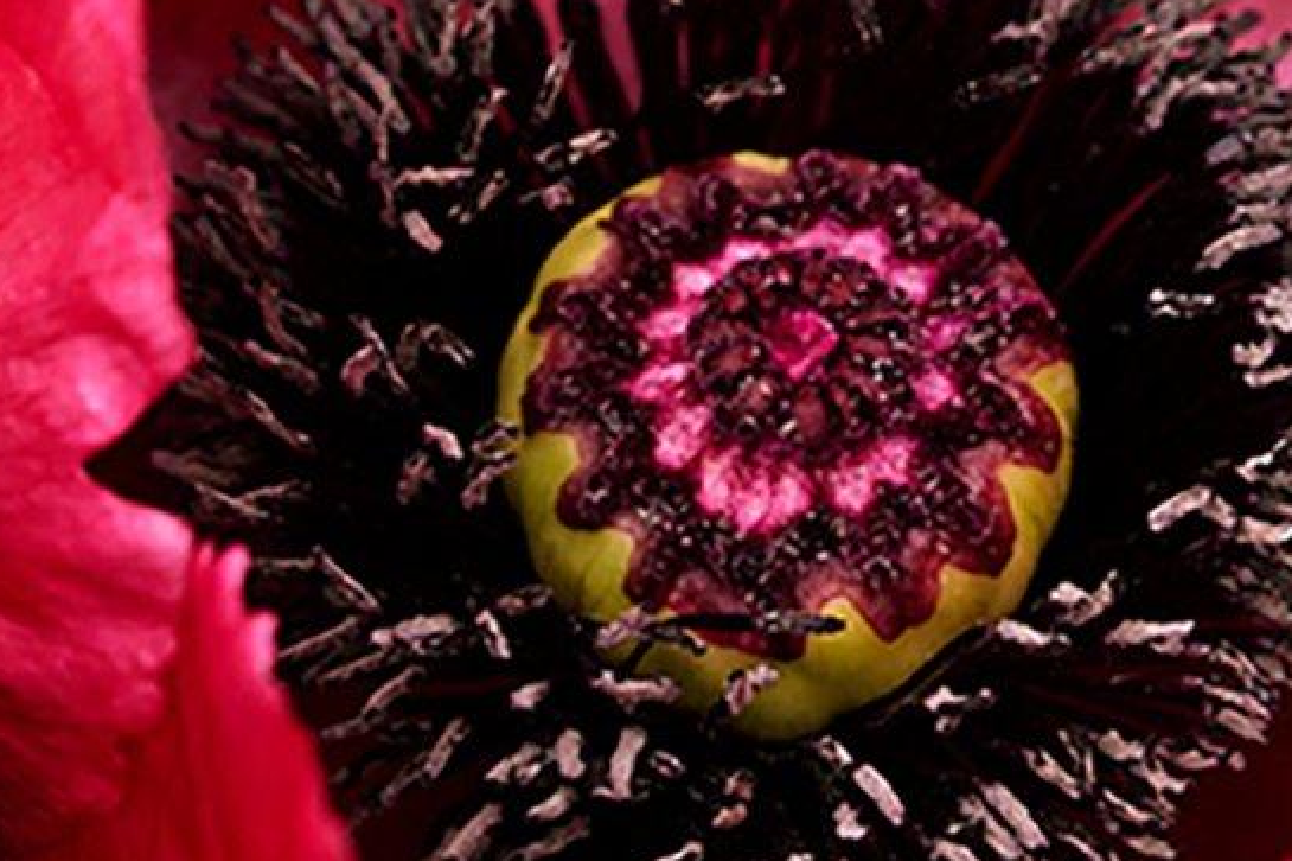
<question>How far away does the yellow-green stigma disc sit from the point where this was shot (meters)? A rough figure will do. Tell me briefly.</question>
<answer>0.25 meters or so.</answer>
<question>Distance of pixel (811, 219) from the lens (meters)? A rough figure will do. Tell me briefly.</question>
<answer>0.25 meters, roughly.</answer>
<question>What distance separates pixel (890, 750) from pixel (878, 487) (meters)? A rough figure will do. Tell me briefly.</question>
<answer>Around 0.01 meters, point to point.</answer>
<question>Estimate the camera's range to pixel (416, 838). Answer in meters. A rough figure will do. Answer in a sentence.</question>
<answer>It's roughly 0.25 meters from the lens.</answer>
